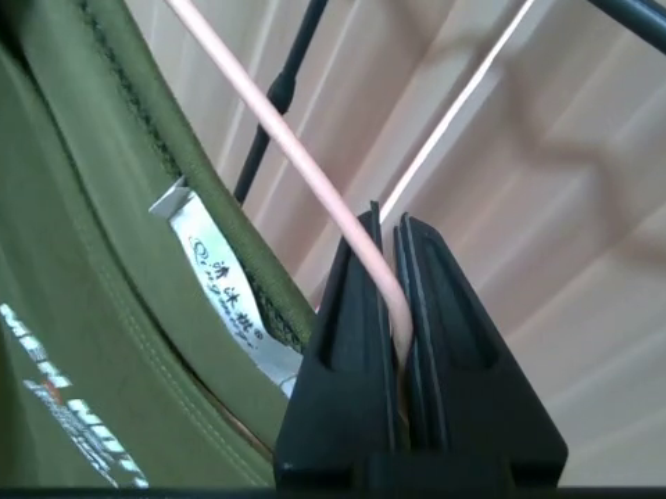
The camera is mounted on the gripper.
Q1. What distance is there between the spot at [525, 169] and the spot at [619, 186]? Give it in cm.
A1. 10.8 centimeters

Q2. How far does the spot at [323, 94] lie from the point of view of this shot? Give it in cm.
A2. 72.3 centimeters

Q3. From the camera, how far is the spot at [619, 186]? Give it in cm.
A3. 49.1 centimeters

Q4. Estimate how far the spot at [502, 229] lies from the spot at [643, 155] in the physical scene. Give it in cm.
A4. 18.5 centimeters

Q5. At what distance from the camera does the spot at [612, 225] appear? Give it in cm.
A5. 50.8 centimeters

Q6. Estimate the distance from the camera to the spot at [502, 229]. Give it in cm.
A6. 59.9 centimeters

